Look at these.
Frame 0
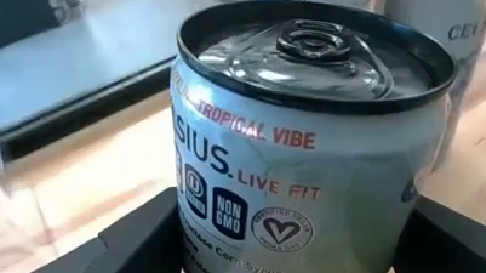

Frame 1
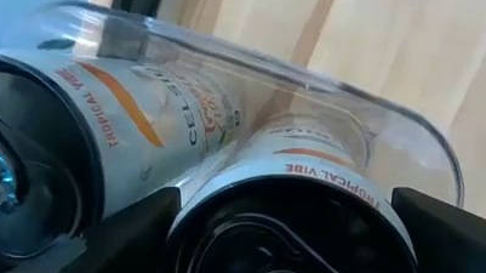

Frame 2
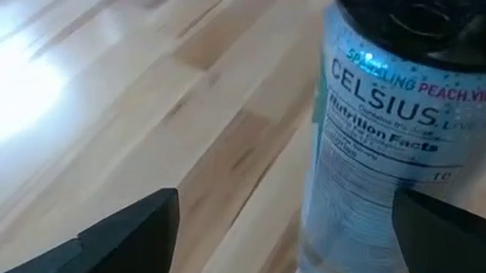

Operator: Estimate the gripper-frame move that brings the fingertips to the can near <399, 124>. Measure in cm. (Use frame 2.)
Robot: right by 2.5; up by 2.6; back by 0.4
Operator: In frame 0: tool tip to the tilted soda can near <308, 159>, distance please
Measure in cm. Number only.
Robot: 5.1
